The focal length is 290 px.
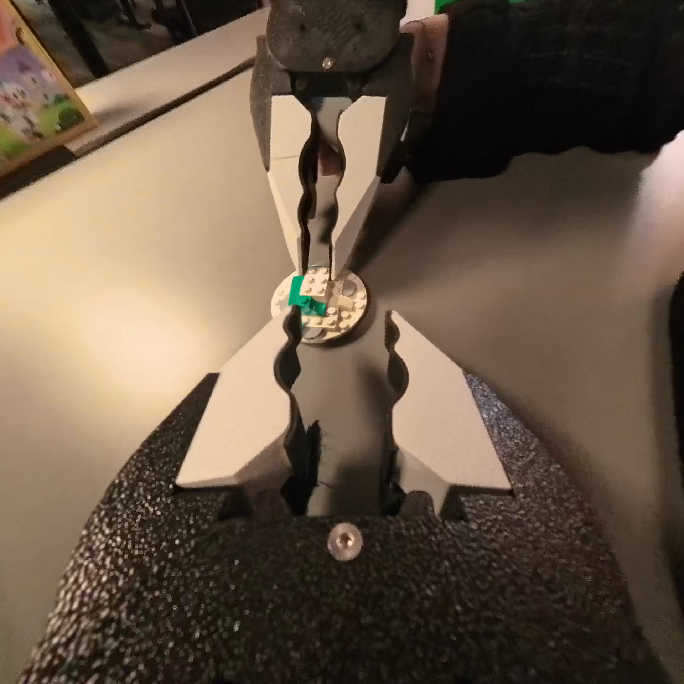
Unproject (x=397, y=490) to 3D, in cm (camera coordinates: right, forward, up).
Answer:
(2.7, 13.7, -7.1)

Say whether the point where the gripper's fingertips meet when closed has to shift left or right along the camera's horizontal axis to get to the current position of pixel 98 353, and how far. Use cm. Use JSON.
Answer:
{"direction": "left", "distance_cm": 15.9}

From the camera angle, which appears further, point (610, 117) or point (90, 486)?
point (610, 117)

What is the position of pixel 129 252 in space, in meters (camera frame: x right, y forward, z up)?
(-0.173, 0.233, 0.073)

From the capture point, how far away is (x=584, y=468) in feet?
0.451

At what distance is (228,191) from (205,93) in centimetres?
22.1

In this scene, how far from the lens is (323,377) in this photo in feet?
0.556

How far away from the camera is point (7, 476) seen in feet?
0.504

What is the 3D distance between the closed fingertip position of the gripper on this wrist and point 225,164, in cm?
24.0

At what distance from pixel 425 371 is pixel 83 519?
0.179 m

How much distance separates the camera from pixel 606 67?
20.8 cm

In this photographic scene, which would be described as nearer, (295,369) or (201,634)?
(201,634)

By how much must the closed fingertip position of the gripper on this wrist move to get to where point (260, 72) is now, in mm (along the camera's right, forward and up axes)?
(-47, 13, 140)

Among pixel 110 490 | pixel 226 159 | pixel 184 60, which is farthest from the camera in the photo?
pixel 184 60

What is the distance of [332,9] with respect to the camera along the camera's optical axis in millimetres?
153

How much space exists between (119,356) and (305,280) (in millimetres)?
130

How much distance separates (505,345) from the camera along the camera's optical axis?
172 mm

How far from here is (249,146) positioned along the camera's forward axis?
11.77 inches

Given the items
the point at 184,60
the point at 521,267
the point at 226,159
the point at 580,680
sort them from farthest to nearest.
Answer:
the point at 184,60 → the point at 226,159 → the point at 521,267 → the point at 580,680

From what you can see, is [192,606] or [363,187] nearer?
[192,606]

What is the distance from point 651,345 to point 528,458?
0.168 metres

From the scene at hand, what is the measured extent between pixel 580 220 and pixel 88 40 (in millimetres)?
2415

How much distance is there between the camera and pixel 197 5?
145.7 cm

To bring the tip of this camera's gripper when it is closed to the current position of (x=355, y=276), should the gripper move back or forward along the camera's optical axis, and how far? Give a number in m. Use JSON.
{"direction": "forward", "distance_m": 0.042}

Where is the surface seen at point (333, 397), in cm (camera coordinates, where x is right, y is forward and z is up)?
(-0.5, 16.3, -3.2)

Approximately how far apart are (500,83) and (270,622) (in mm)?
312

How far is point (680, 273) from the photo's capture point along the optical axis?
18.9 centimetres
